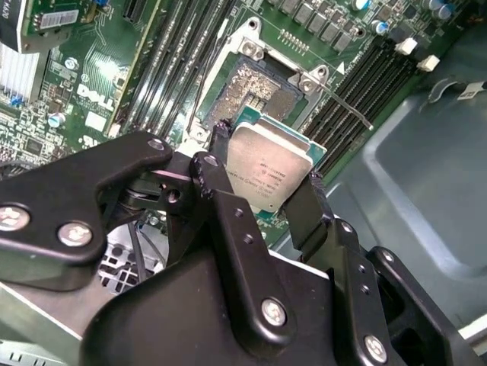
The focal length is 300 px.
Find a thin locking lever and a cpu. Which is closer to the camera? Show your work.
Thin locking lever: pixel (346, 103), depth ~ 21.5 cm
Cpu: pixel (268, 174), depth ~ 14.8 cm
Comparison: 14.8 < 21.5
Answer: cpu
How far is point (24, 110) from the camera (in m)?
0.22
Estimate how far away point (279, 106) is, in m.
0.22
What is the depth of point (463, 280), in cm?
12.9
